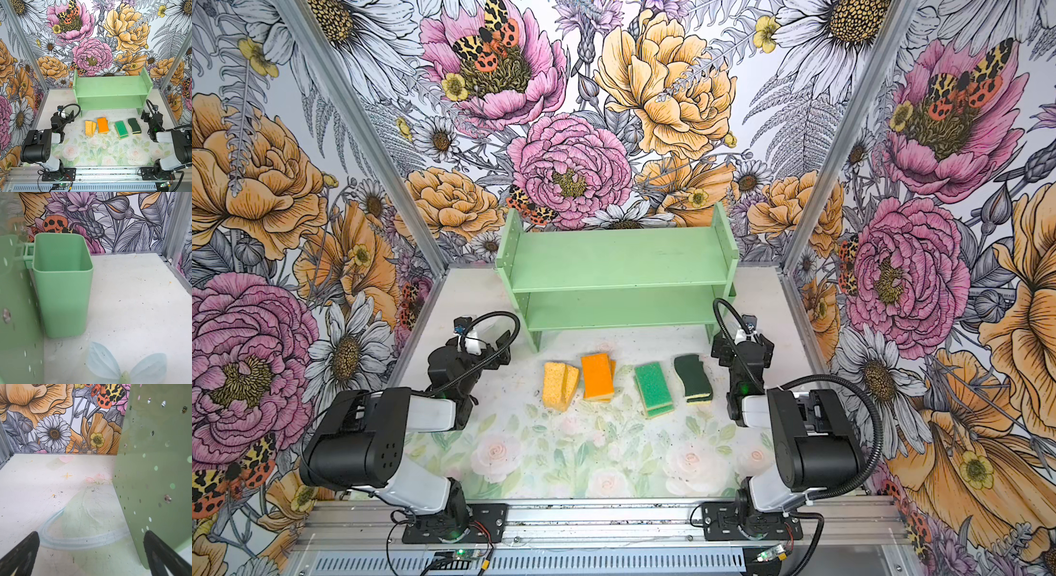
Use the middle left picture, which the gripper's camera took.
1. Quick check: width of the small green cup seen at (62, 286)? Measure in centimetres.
about 5.7 centimetres
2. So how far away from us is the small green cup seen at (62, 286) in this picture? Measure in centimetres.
about 18.3 centimetres
